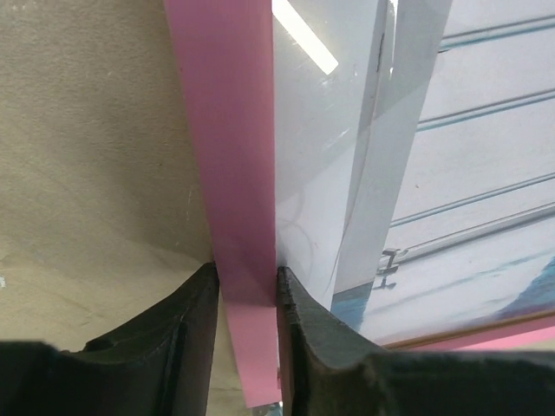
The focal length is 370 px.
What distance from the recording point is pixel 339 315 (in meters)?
0.192

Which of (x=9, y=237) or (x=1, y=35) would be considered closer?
(x=1, y=35)

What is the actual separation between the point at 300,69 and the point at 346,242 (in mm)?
77

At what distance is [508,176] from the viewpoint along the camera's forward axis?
0.147m

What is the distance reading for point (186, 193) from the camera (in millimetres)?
123

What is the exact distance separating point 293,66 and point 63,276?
114 millimetres

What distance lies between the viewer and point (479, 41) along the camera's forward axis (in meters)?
0.105

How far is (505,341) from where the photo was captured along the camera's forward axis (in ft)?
0.811

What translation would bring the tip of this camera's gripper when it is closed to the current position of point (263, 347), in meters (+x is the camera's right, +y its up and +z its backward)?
(0.005, -0.040, -0.026)

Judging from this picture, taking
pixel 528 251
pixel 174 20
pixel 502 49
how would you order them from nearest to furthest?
pixel 174 20
pixel 502 49
pixel 528 251

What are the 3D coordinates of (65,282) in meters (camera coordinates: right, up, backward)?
(-0.081, -0.028, -0.140)

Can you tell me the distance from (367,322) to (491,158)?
0.361ft

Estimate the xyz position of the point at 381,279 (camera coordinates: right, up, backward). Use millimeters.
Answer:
(49, -34, -178)

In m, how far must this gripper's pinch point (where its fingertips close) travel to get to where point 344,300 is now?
0.061

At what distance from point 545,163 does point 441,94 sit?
64 millimetres

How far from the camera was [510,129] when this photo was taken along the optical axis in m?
0.130

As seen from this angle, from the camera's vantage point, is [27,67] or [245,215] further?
[245,215]

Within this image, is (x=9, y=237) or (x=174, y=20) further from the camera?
(x=9, y=237)

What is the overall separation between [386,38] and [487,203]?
92mm

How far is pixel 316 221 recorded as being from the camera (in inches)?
5.53

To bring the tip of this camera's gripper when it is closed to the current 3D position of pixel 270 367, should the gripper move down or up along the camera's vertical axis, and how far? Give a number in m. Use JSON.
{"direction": "down", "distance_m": 0.056}

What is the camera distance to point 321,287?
170 mm

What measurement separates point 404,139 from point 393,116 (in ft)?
0.036

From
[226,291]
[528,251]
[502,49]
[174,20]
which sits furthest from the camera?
[528,251]

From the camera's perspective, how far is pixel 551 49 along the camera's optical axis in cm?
11.2

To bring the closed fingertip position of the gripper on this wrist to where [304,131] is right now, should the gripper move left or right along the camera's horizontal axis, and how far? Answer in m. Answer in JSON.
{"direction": "right", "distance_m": 0.020}

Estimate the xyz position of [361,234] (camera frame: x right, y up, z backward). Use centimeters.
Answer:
(3.4, -1.1, -15.2)
